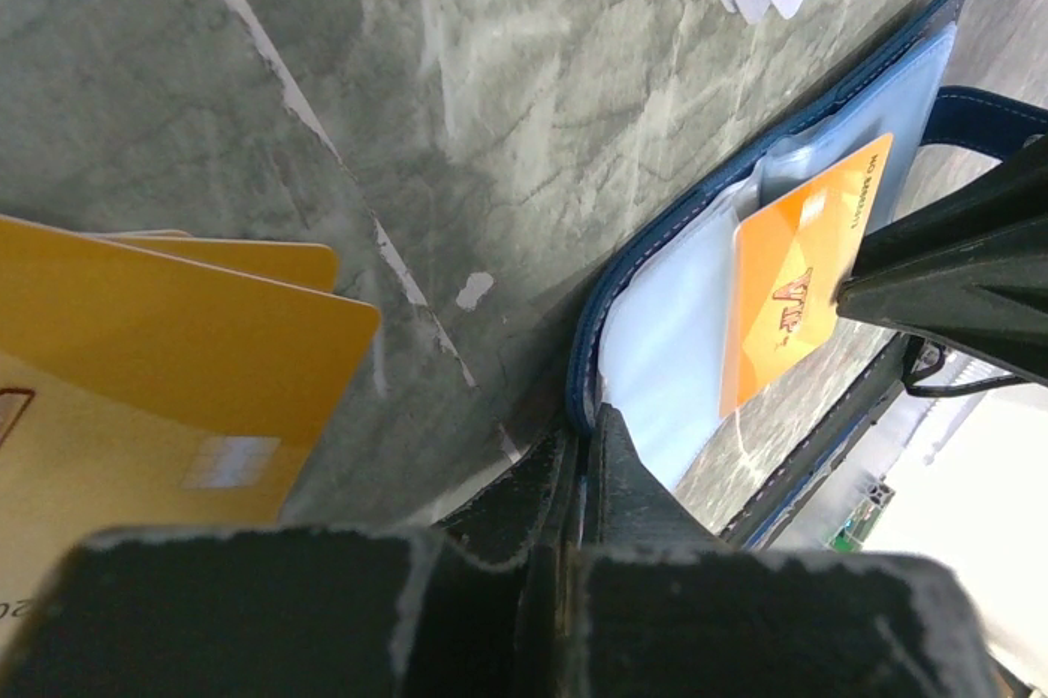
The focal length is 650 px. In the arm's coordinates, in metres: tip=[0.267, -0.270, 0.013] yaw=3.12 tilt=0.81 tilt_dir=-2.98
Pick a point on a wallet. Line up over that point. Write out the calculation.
Wallet: pixel (649, 346)
Where the gripper would land: (577, 407)
Error right in the image ~ 0.018 m
Error up in the image ~ 0.011 m
Image right, in the arm's axes = (cos(yaw), sin(yaw)) = (cos(3.12), sin(3.12)) = (-1.000, 0.022)
Image up, in the arm's axes = (-sin(yaw), cos(yaw)) = (-0.022, -1.000)
Move = error right * image right + error up * image up = 0.018 * (-1.000, 0.022) + 0.011 * (-0.022, -1.000) = (-0.018, -0.011) m
Target = tip + move = (0.267, -0.270) + (-0.018, -0.011) = (0.249, -0.281) m
Distance to move = sqrt((-0.018)**2 + (-0.011)**2) = 0.021 m
Lined up before moving (within 0.02 m)? 0.021 >= 0.02, so no
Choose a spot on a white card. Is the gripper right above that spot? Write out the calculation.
White card: pixel (749, 9)
Where the gripper would land: (577, 407)
Error right in the image ~ 0.039 m
Error up in the image ~ 0.080 m
Image right, in the arm's axes = (cos(yaw), sin(yaw)) = (cos(3.12), sin(3.12)) = (-1.000, 0.022)
Image up, in the arm's axes = (-sin(yaw), cos(yaw)) = (-0.022, -1.000)
Move = error right * image right + error up * image up = 0.039 * (-1.000, 0.022) + 0.080 * (-0.022, -1.000) = (-0.041, -0.079) m
Target = tip + move = (0.267, -0.270) + (-0.041, -0.079) = (0.226, -0.349) m
Distance to move = sqrt((-0.041)**2 + (-0.079)**2) = 0.089 m
Lined up (within 0.02 m)? 0.089 >= 0.02, so no
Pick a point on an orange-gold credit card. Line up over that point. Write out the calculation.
Orange-gold credit card: pixel (799, 241)
Where the gripper would land: (577, 407)
Error right in the image ~ 0.067 m
Error up in the image ~ 0.020 m
Image right, in the arm's axes = (cos(yaw), sin(yaw)) = (cos(3.12), sin(3.12)) = (-1.000, 0.022)
Image up, in the arm's axes = (-sin(yaw), cos(yaw)) = (-0.022, -1.000)
Move = error right * image right + error up * image up = 0.067 * (-1.000, 0.022) + 0.020 * (-0.022, -1.000) = (-0.067, -0.019) m
Target = tip + move = (0.267, -0.270) + (-0.067, -0.019) = (0.200, -0.289) m
Distance to move = sqrt((-0.067)**2 + (-0.019)**2) = 0.070 m
Lined up before moving (within 0.02 m)? 0.070 >= 0.02, so no
